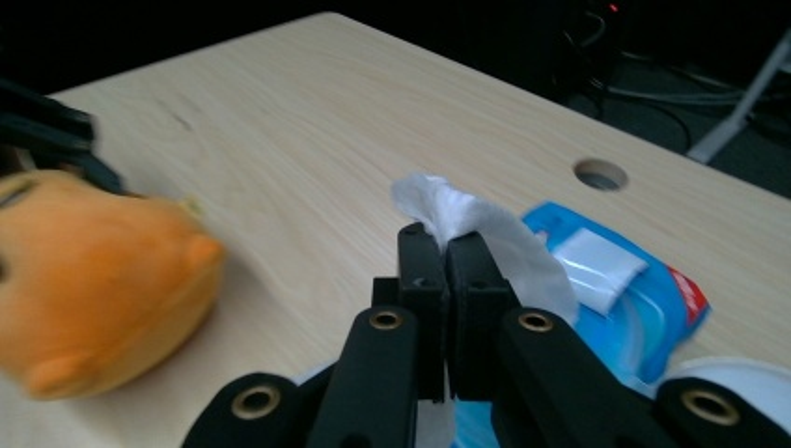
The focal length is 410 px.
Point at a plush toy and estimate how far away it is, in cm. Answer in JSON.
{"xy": [111, 256], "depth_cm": 19.7}
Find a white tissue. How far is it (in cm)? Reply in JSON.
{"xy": [454, 213], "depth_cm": 9.6}
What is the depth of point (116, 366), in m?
0.208
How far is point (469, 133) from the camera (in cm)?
43.3
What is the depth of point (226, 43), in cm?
61.8
